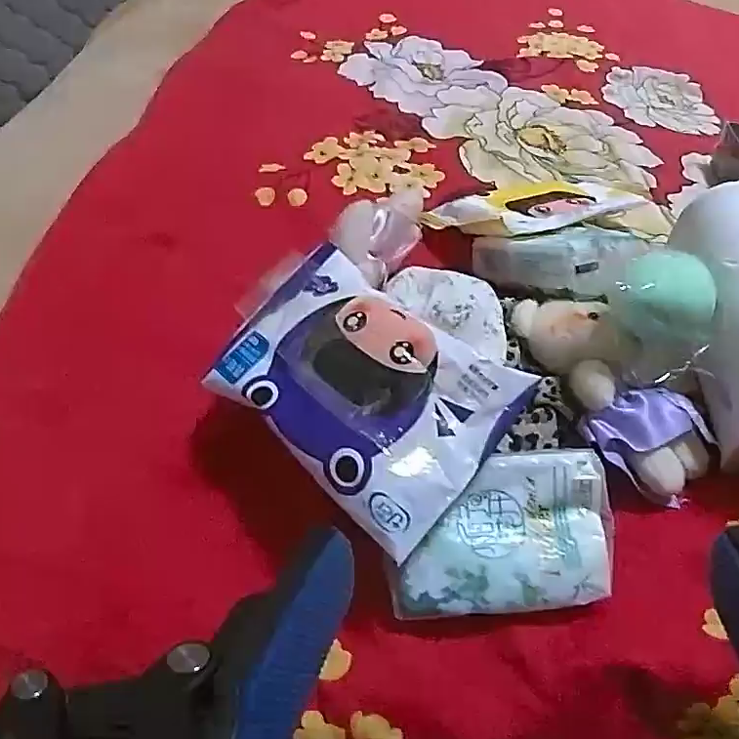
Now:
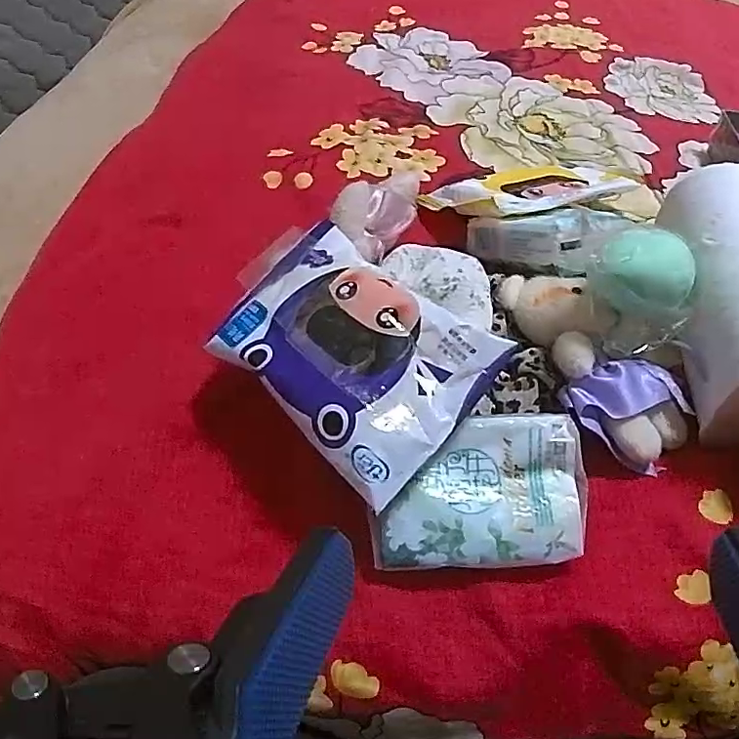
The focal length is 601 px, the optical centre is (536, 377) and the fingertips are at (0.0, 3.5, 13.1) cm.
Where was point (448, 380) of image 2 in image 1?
[469, 419]
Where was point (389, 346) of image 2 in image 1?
[405, 384]
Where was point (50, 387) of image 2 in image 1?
[37, 422]
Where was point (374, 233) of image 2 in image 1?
[377, 256]
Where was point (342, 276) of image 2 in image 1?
[349, 306]
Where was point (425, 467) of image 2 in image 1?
[446, 511]
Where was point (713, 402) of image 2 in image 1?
[737, 432]
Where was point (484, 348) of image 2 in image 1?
[506, 383]
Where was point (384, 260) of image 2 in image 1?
[388, 284]
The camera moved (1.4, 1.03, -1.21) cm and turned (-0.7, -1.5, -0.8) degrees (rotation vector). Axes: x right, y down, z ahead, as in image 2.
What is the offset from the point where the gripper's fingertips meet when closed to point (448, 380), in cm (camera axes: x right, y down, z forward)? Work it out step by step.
Match in image 1: (469, 419)
Lens distortion: small
With the camera's turn undone = (469, 419) rotated by (0.7, 1.5, 0.8) degrees = (484, 411)
Disparity in x = 484 − 448 = 36 px
Pixels from centre = 484 − 536 = -52 px
Depth = (focal length × move right − pixels from centre × move ahead) / disparity = (601 × 1.4 − (-52) × (-1.21)) / 36 = (841.4 − 62.92) / 36 = 778.48 / 36 = 21.6 cm
Right of the camera = (x − centre x) × depth / focal length = (448 − 536) × 21.6 / 601 = -3.2 cm
Down from the camera = (y − centre y) × depth / focal length = (380 − 377) × 21.6 / 601 = 0.1 cm
Offset = (right, down, depth) − fingertips = (-3.2, 0.1, 21.6) − (0.0, 3.5, 13.1) = (-3.2, -3.4, 8.5) cm
Between the fingers? no
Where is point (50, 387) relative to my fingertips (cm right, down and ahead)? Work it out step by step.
Match in image 1: (37, 422)
Lens distortion: too large to triangulate
Estimated depth ≈ 22.8 cm
Right of the camera ≈ -24.4 cm
Down from the camera ≈ 0.5 cm
Offset = (right, down, depth) − fingertips = (-24.4, 0.5, 22.8) − (0.0, 3.5, 13.1) = (-24.4, -3.0, 9.7) cm
Between the fingers? no
